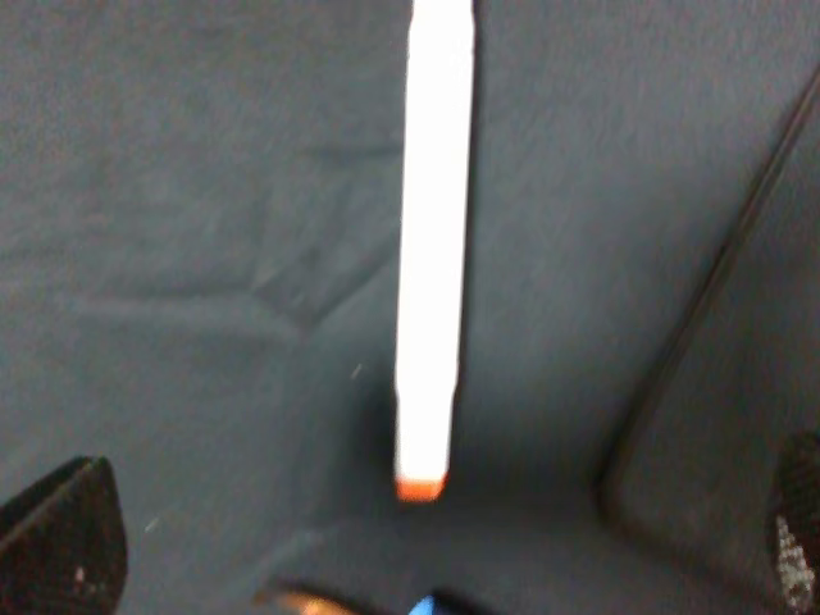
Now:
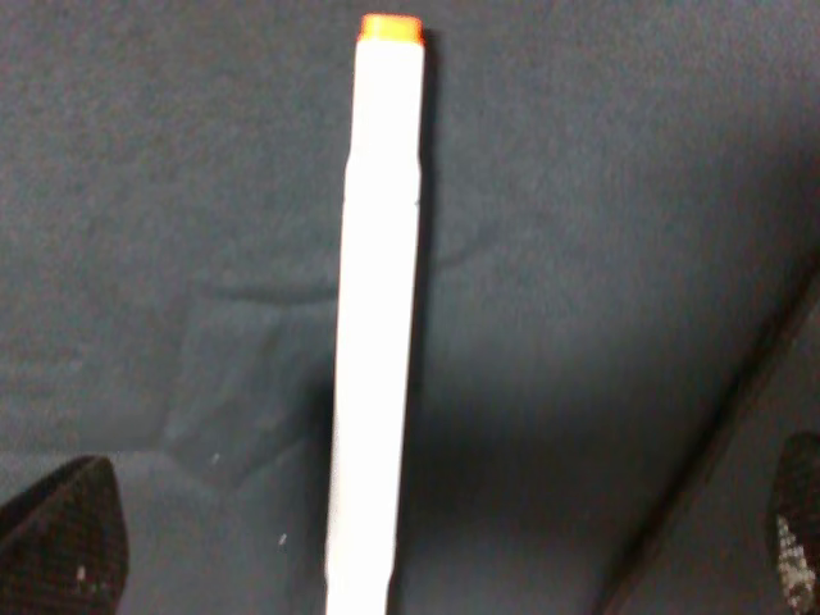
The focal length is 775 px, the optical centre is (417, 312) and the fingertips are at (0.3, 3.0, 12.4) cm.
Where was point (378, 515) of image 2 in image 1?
[443, 334]
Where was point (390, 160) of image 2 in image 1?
[448, 16]
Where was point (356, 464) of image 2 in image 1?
[424, 289]
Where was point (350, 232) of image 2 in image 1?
[413, 84]
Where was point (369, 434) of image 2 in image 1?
[435, 261]
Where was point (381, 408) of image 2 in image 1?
[444, 237]
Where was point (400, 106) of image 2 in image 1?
out of view
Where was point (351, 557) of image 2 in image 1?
[420, 373]
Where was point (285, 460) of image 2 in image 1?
[358, 299]
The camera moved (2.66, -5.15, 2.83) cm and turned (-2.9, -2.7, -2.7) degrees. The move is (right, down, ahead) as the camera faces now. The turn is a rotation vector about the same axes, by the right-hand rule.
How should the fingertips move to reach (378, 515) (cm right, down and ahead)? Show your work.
Match in image 1: (443, 334)
Lens distortion: small
Without the rotation = (443, 334) rotated by (2.9, 2.7, 2.7) degrees = (479, 297)
Shift in y = 297 − 515 = -218 px
Pixels from centre = 297 − 312 = -15 px
Depth = (focal length × move down − pixels from centre × move ahead) / shift = (775 × (-5.15) − (-15) × 2.83) / (-218) = (-3991.25 − (-42.45)) / (-218) = -3948.8 / (-218) = 18.1 cm
Right of the camera = (x − centre x) × depth / focal length = (378 − 417) × 18.1 / 775 = -0.9 cm
Down from the camera = (y − centre y) × depth / focal length = (515 − 312) × 18.1 / 775 = 4.7 cm
From the fingertips = (right, down, depth) − fingertips = (-0.9, 4.7, 18.1) − (0.3, 3.0, 12.4) = (-1.2, 1.7, 5.7) cm
Between the fingers? no
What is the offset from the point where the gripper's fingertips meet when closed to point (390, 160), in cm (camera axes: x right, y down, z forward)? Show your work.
Match in image 1: (448, 16)
Lens distortion: small
Without the rotation = (448, 16) rotated by (2.9, 2.7, 2.7) degrees = (501, -28)
Shift in y = -28 − 160 = -188 px
Pixels from centre = -28 − 312 = -340 px
Depth = (focal length × move down − pixels from centre × move ahead) / shift = (775 × (-5.15) − (-340) × 2.83) / (-188) = (-3991.25 − (-962.2)) / (-188) = -3029.05 / (-188) = 16.1 cm
Right of the camera = (x − centre x) × depth / focal length = (390 − 417) × 16.1 / 775 = -0.6 cm
Down from the camera = (y − centre y) × depth / focal length = (160 − 312) × 16.1 / 775 = -3.2 cm
From the fingertips = (right, down, depth) − fingertips = (-0.6, -3.2, 16.1) − (0.3, 3.0, 12.4) = (-0.9, -6.2, 3.7) cm
Between the fingers? no
